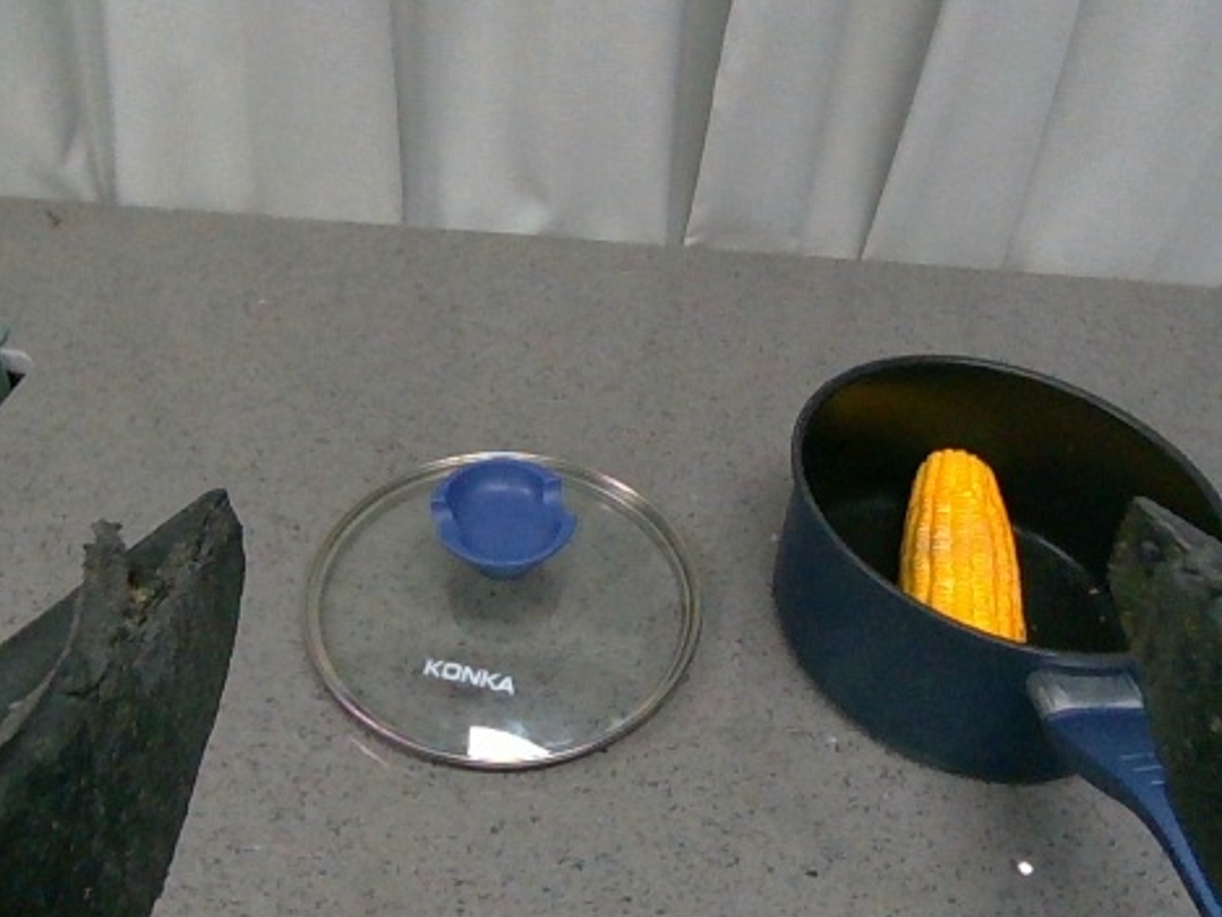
- breadth of the blue knob at column 502, row 518: 5 cm
- less depth (the corn at column 959, row 539 vs the pot at column 967, row 701): the pot
